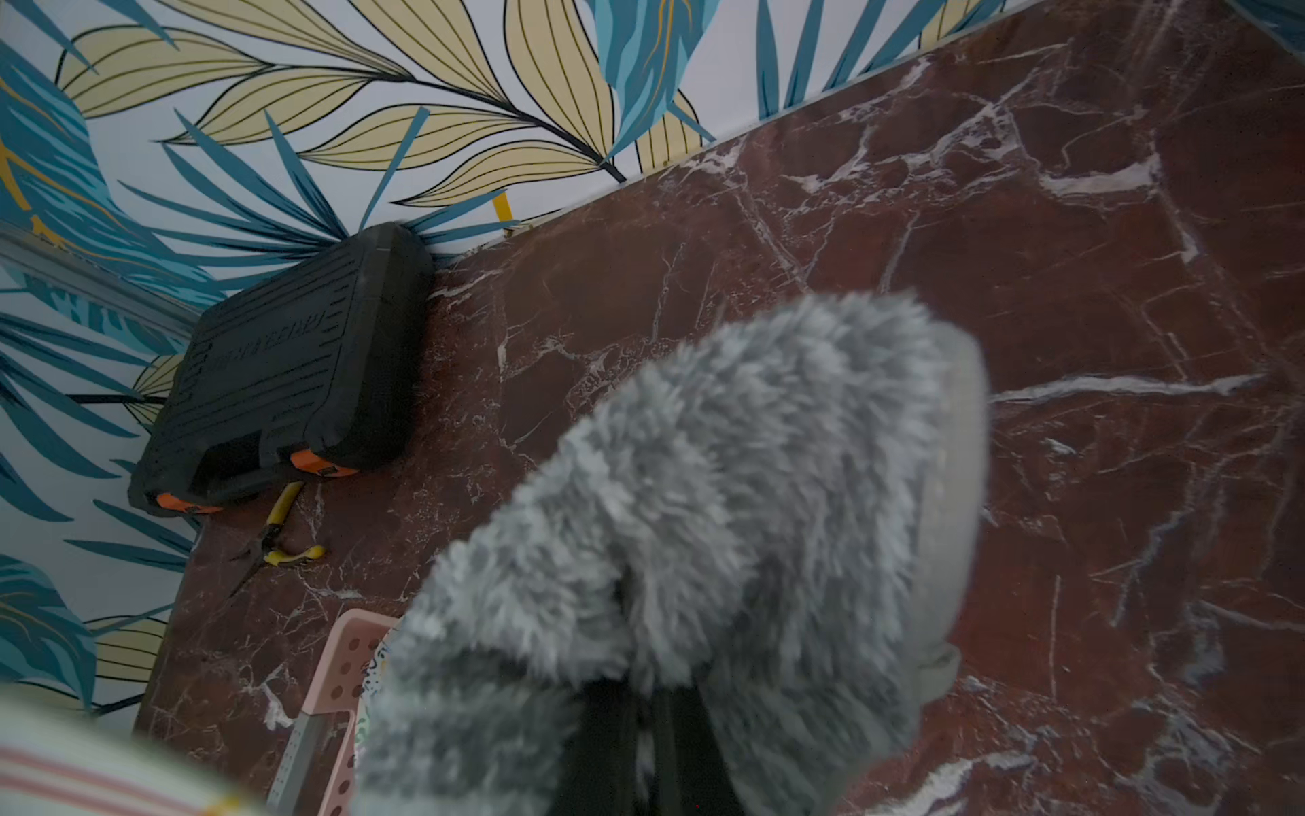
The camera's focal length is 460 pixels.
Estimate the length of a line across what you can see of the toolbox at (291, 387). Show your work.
Actual size: about 38.2 cm
Opposite edges: (138, 463), (423, 322)
Size in pixels = sqrt((423 - 138)^2 + (463 - 322)^2) = 318 px
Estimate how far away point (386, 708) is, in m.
0.089
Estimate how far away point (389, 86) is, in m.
0.448
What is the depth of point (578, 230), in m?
0.523
